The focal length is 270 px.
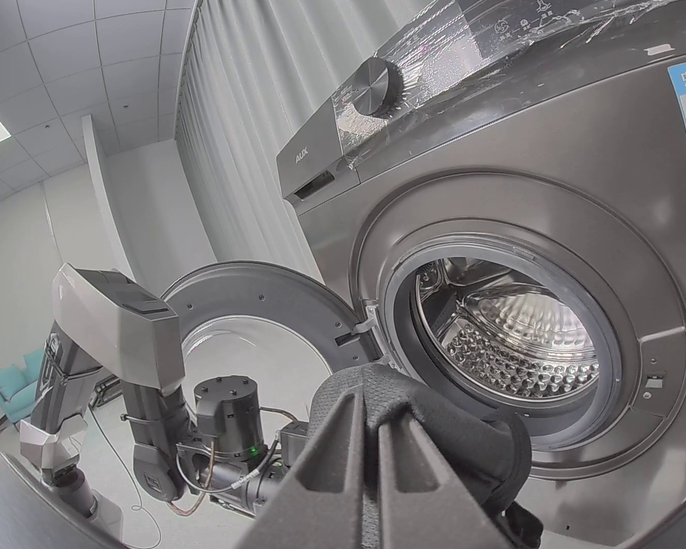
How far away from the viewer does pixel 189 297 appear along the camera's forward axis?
0.42m

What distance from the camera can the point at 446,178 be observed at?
0.784 feet

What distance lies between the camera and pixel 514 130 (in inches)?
6.32

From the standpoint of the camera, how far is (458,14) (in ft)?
0.46

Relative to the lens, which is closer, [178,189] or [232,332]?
[232,332]

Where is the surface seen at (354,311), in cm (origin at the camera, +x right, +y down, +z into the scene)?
(2.1, 6.6, 47.5)

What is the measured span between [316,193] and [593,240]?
1.198 feet

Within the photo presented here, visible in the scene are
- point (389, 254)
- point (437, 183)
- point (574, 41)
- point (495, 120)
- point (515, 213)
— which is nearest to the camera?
point (574, 41)

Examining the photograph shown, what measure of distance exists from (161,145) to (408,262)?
15.841 feet

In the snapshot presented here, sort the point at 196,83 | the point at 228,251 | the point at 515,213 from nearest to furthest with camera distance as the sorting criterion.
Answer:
the point at 515,213
the point at 196,83
the point at 228,251

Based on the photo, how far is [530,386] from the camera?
38.8 centimetres

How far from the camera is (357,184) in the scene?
0.33 m

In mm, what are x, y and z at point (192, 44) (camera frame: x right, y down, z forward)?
(-1595, -2270, 1931)

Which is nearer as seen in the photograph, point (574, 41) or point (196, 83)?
point (574, 41)

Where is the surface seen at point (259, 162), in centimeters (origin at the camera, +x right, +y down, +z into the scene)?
(-56.0, -72.3, 163.1)

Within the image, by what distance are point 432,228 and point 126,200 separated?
462.4 centimetres

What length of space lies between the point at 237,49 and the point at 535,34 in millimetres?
1932

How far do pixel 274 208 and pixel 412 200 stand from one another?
5.134ft

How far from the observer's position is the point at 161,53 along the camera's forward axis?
76.27 inches

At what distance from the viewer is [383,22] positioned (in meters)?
0.64

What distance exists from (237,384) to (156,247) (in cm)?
427.9

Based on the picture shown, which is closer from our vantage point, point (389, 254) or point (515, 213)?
point (515, 213)

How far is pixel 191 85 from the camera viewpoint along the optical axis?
2.27m
